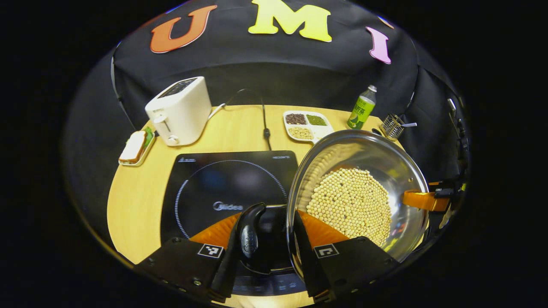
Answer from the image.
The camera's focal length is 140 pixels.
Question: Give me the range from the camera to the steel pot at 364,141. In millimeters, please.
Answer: I'd estimate 173 mm.

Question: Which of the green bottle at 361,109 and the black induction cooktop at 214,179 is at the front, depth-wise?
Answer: The black induction cooktop is closer.

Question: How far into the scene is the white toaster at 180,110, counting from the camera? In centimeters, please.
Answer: Depth: 23.5 cm.

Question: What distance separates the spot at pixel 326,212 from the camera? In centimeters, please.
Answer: Around 15.7 cm.

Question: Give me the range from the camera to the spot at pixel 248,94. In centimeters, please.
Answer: It's about 48.5 cm away.

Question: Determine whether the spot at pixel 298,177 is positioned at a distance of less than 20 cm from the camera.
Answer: yes

